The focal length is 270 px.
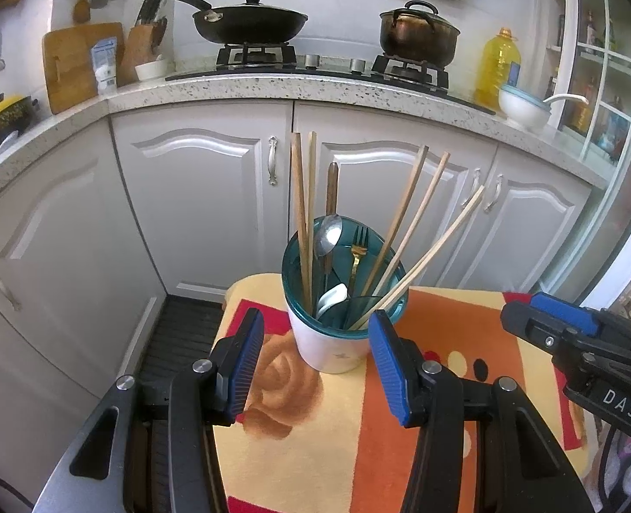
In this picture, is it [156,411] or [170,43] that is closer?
[156,411]

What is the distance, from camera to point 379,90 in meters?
0.39

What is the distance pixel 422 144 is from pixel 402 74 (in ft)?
1.01

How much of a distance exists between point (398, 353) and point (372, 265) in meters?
0.20

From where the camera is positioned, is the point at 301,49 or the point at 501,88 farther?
the point at 301,49

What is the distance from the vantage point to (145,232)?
67.3 centimetres

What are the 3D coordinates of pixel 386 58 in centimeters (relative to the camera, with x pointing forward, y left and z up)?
(58.3, -20.1, 55.2)

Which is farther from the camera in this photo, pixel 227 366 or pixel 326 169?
pixel 326 169

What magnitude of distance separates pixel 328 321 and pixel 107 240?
0.61 meters

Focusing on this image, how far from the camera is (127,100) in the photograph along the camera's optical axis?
390mm

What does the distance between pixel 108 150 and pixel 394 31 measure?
772 mm

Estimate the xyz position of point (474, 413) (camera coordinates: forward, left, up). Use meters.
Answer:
(0.063, -0.050, -0.050)

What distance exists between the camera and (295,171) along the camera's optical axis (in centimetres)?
23.4

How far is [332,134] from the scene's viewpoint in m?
0.48

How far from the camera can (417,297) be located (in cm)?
39.0

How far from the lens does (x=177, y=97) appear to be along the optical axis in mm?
402

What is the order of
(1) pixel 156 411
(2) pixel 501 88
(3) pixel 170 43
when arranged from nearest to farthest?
(1) pixel 156 411
(2) pixel 501 88
(3) pixel 170 43

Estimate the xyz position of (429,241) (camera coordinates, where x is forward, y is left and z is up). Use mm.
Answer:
(647, -292, 37)

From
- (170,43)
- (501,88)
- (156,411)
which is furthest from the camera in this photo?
(170,43)

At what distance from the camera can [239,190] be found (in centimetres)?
57.5

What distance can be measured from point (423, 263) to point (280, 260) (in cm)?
52.7

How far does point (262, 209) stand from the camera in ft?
2.00

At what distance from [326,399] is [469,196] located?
20.85 inches
